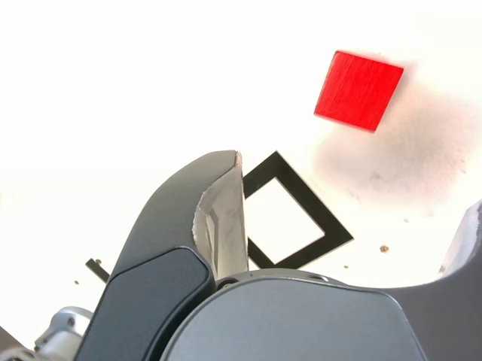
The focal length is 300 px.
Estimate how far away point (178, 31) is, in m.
0.23
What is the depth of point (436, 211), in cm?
23.2
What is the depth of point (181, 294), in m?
0.06
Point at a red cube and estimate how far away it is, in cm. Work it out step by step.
Position in the image: (358, 89)
Opposite edges: (348, 125), (369, 57)
Apparent size = √((369 - 348)² + (125 - 57)²) = 71 px
Physical size ≈ 4.0 cm
Distance = focal length × physical size / apparent size = 300 × 4.0 / 71 = 16.9 cm
